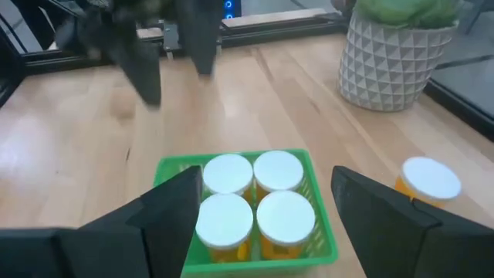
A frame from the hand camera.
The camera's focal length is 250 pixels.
1. After img = np.fliplr(img), which side of the green leafy plant is the white cap at x=285, y=211 on, right or left?
right
2. Sweeping a vertical line from the image's left edge toward its right, would it reach the green leafy plant before the white cap at x=285, y=211?
no
3. If the photo were read like a map with north at the top, which of the green leafy plant or the white cap at x=285, y=211 would be further north?
the green leafy plant
4. Suppose a lens blur is added that grows stronger with distance from the camera. Which of the green leafy plant or the white cap at x=285, y=211 would be less blurred?
the white cap
5. If the white cap at x=285, y=211 and the green leafy plant swapped places, would the white cap at x=285, y=211 look smaller to the camera afterward?
yes
